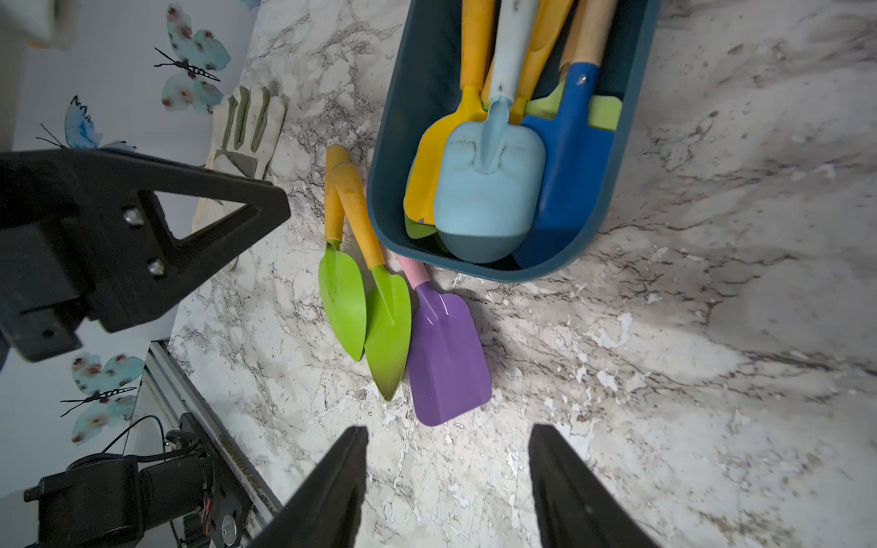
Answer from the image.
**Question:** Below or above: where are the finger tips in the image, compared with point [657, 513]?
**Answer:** Above

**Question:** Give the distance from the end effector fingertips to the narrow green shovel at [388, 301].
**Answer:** About 20.0 cm

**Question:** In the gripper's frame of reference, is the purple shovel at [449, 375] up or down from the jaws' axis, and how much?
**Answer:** Down: 8.6 cm

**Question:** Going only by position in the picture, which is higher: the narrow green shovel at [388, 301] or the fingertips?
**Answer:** The narrow green shovel at [388, 301]

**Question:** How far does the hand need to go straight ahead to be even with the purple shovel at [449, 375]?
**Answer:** About 11.8 cm

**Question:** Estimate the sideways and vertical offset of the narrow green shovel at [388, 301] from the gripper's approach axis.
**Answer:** Left: 5.0 cm / down: 6.3 cm

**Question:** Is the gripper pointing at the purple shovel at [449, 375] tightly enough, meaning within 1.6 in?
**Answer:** Nope

